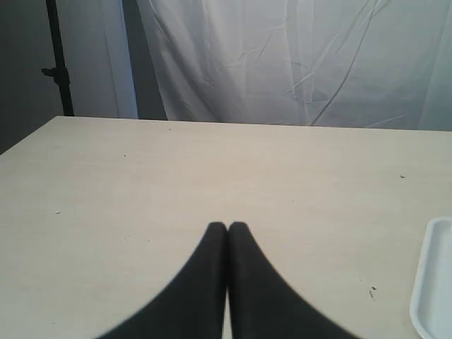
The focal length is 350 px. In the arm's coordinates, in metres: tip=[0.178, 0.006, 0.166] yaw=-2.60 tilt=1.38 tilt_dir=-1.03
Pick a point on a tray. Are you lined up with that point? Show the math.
Tray: at (434, 282)
Going straight down, the gripper lands: below the image
Gap right in the image ≈ 0.200 m
Gap up in the image ≈ 0.135 m
Image right, in the arm's axes = (cos(yaw), sin(yaw)) = (cos(-2.60), sin(-2.60)) = (-0.857, -0.516)
Image up, in the arm's axes = (-sin(yaw), cos(yaw)) = (0.516, -0.857)
Move = gap right × image right + gap up × image up = 0.200 × (-0.857, -0.516) + 0.135 × (0.516, -0.857) = (-0.102, -0.219) m
Target = tip + move = (0.178, 0.006) + (-0.102, -0.219) = (0.076, -0.213) m
Length of the move = √((-0.102)² + (-0.219)²) = 0.242 m
Lined up (within 0.02 m)? 0.242 ≥ 0.02, so no
